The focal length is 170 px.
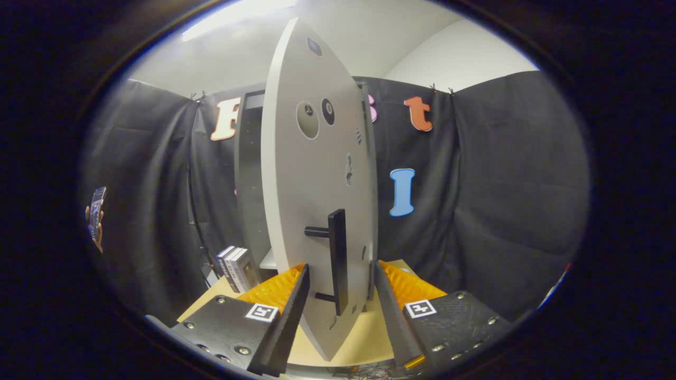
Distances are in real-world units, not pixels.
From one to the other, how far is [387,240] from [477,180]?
78.4 centimetres

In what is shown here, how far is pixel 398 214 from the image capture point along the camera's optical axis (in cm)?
106.1

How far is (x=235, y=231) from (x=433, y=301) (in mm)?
922

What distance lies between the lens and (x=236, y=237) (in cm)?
75.7

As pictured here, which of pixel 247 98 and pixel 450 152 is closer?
pixel 247 98

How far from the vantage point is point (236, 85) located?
688 mm

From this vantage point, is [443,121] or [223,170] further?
[443,121]

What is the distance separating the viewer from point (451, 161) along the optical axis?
102.7 cm

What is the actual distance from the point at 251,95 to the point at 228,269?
2.439 feet

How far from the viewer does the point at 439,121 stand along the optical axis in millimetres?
968

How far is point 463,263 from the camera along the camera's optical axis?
954 mm

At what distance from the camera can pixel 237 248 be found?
670mm

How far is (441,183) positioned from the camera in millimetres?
1035

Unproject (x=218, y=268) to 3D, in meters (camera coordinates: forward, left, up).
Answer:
(0.743, 0.732, -0.489)

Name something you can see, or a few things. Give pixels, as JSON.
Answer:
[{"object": "wooden table", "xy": [364, 338]}, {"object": "cabinet door", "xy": [316, 184]}]

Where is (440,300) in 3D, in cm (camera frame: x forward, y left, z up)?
(6.5, -5.2, -6.3)

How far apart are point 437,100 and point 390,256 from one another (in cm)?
135.3

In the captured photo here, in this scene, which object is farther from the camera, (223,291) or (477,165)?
(477,165)
